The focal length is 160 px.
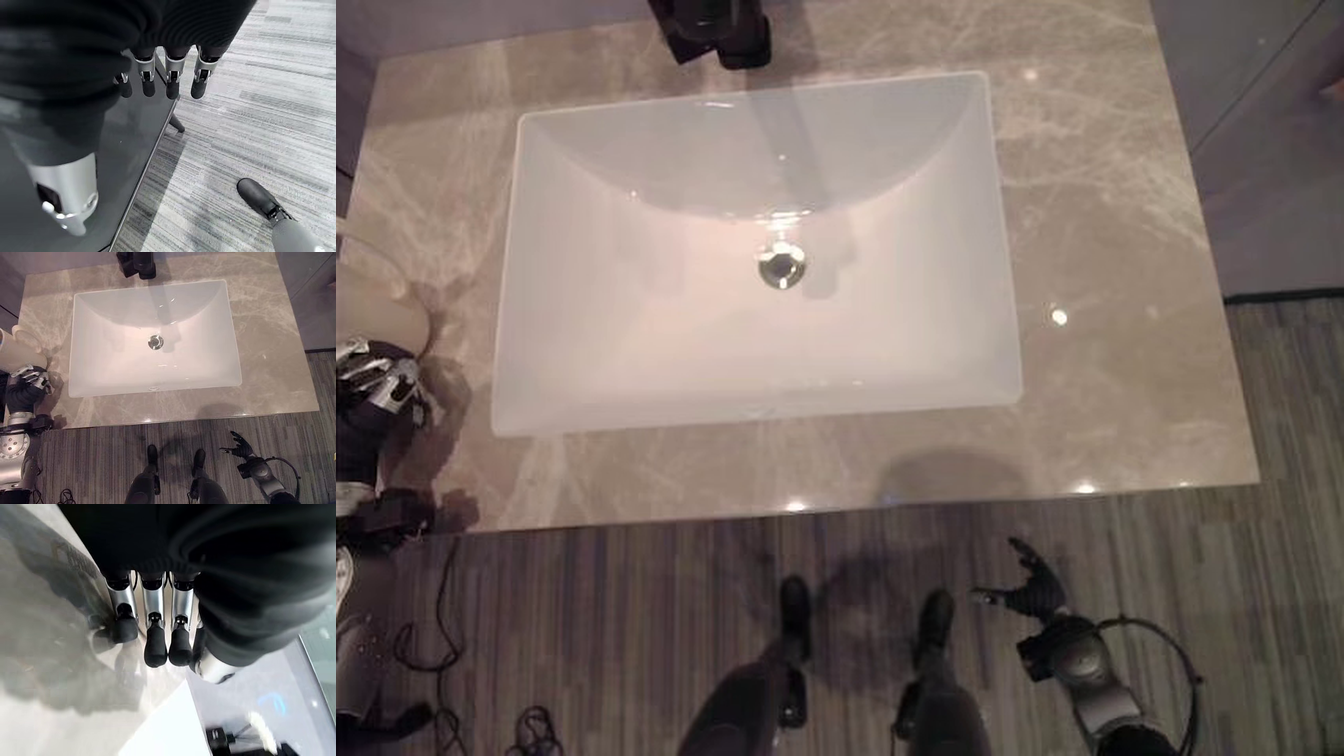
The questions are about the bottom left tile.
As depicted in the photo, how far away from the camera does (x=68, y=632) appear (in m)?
0.094

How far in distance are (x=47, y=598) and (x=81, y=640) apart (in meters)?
0.029

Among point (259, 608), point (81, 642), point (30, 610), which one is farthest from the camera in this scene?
point (81, 642)

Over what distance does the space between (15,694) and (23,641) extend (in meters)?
0.022

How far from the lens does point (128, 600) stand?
0.122 metres

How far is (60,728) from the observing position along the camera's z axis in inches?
3.17

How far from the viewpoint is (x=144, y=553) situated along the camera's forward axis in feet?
0.224

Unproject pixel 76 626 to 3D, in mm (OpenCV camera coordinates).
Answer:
(-57, -9, 100)

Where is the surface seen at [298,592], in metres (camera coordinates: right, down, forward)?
(0.037, -0.014, 0.047)

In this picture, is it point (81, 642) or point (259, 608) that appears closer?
point (259, 608)

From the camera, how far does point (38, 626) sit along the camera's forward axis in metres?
0.078

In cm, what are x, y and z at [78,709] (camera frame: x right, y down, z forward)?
(-5.2, 3.9, 9.3)

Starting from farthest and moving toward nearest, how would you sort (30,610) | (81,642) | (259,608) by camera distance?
1. (81,642)
2. (30,610)
3. (259,608)

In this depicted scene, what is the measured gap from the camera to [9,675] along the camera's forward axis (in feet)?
0.211

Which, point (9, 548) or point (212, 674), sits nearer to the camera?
point (9, 548)

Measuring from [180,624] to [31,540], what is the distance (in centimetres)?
10.9

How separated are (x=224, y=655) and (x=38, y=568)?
106mm

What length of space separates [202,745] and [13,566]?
43.2cm

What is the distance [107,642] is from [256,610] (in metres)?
0.101

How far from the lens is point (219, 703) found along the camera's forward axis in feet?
1.558

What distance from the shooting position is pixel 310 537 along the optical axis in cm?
4.0

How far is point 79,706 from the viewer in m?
0.093

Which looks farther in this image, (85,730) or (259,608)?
(85,730)
